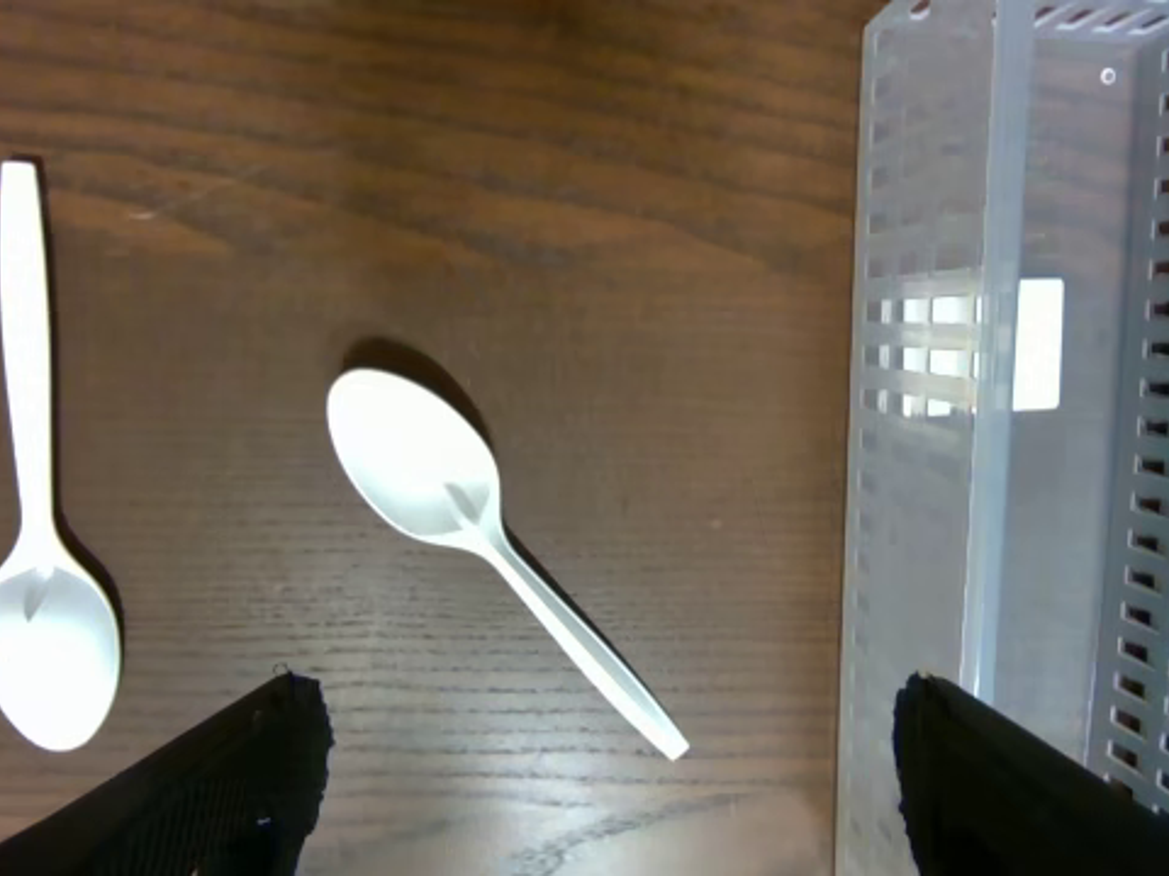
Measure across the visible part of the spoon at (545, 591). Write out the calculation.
Real span ≈ 15.0 cm
Edge pixels: (336, 382), (659, 705)
Span in the image = sqrt((659 - 336)^2 + (705 - 382)^2) = 457 px
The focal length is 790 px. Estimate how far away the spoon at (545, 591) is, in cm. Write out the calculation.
Distance = focal length * real span / span in the image = 790 * 15.0 / 457 = 25.9 cm
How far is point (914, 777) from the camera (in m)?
0.089
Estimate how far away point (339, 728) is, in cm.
25.3
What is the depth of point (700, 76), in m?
0.244
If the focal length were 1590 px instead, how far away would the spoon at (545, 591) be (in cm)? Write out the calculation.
Distance = focal length * real span / span in the image = 1590 * 15.0 / 457 = 52.2 cm
